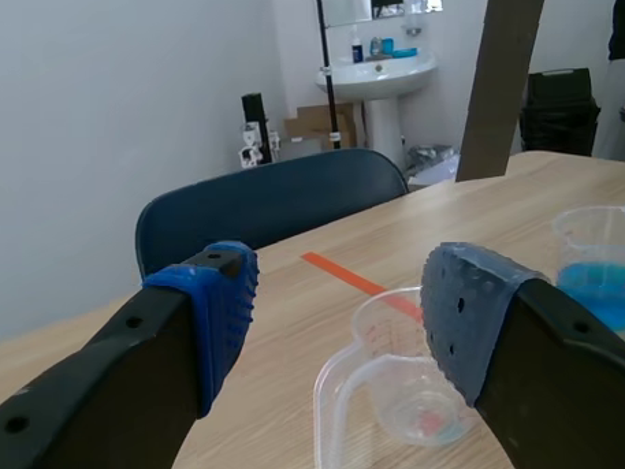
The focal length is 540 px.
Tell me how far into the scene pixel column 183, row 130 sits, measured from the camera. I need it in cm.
~203.6 centimetres

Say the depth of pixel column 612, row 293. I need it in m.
~0.444 metres

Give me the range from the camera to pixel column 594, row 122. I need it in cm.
~244.8 centimetres

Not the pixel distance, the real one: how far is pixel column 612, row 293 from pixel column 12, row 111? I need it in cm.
~147.6 centimetres

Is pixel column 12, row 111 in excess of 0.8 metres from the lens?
Yep

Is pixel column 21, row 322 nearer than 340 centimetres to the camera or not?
Yep

